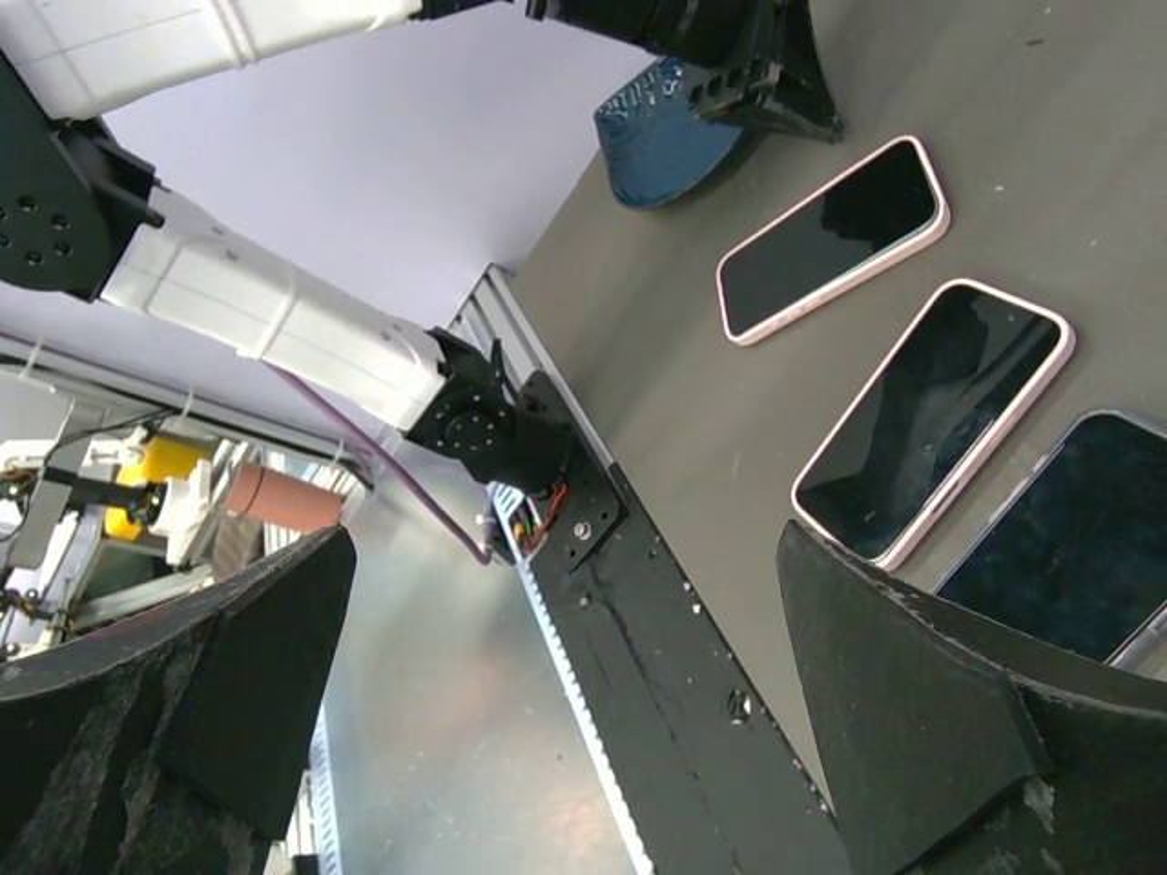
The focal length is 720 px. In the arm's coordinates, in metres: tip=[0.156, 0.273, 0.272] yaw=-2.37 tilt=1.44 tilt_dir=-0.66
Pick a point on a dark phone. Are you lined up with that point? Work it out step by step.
Dark phone: at (1067, 569)
Spot straight below the gripper: (1011, 691)
Error right in the image ≈ 0.036 m
Error up in the image ≈ 0.044 m
Image right, in the arm's axes = (cos(yaw), sin(yaw)) = (cos(-2.37), sin(-2.37)) = (-0.717, -0.697)
Image up, in the arm's axes = (-sin(yaw), cos(yaw)) = (0.697, -0.717)
Move = error right × image right + error up × image up = 0.036 × (-0.717, -0.697) + 0.044 × (0.697, -0.717) = (0.005, -0.057) m
New position = tip + move = (0.156, 0.273) + (0.005, -0.057) = (0.161, 0.216) m
Length of the move = √(0.005² + (-0.057)²) = 0.057 m
Lined up (within 0.02 m)? 0.057 ≥ 0.02, so no
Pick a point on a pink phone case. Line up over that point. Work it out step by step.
Pink phone case: at (938, 226)
Spot straight below the gripper: (1011, 691)
Error right in the image ≈ 0.033 m (measured parallel to the ground, though from here the point appears left of the landing spot)
Error up in the image ≈ 0.240 m
Image right, in the arm's axes = (cos(yaw), sin(yaw)) = (cos(-2.37), sin(-2.37)) = (-0.717, -0.697)
Image up, in the arm's axes = (-sin(yaw), cos(yaw)) = (0.697, -0.717)
Move = error right × image right + error up × image up = 0.033 × (-0.717, -0.697) + 0.240 × (0.697, -0.717) = (0.144, -0.195) m
New position = tip + move = (0.156, 0.273) + (0.144, -0.195) = (0.300, 0.078) m
Length of the move = √(0.144² + (-0.195)²) = 0.242 m
Already lined up (within 0.02 m)? 0.242 ≥ 0.02, so no
